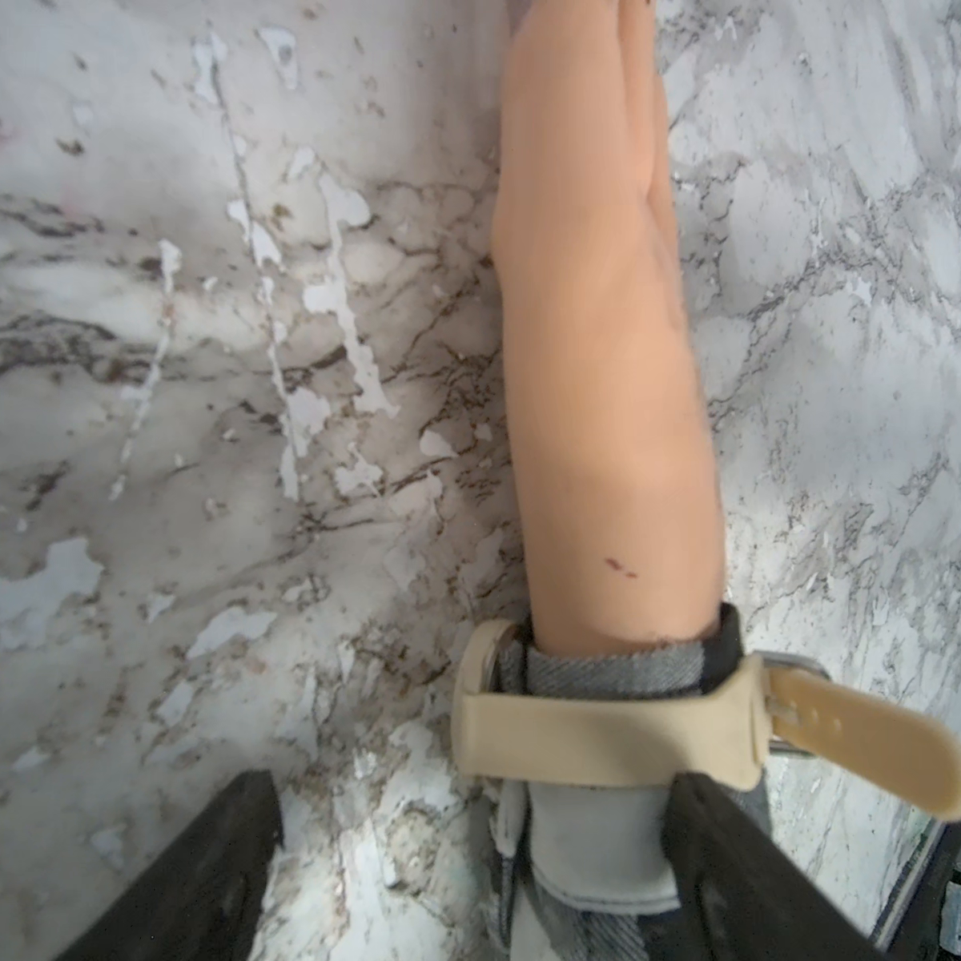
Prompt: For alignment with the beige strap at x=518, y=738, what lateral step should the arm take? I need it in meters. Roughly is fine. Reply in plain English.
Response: The lateral shift required before the jaws line up with the beige strap at x=518, y=738 is 0.01 m to the right.

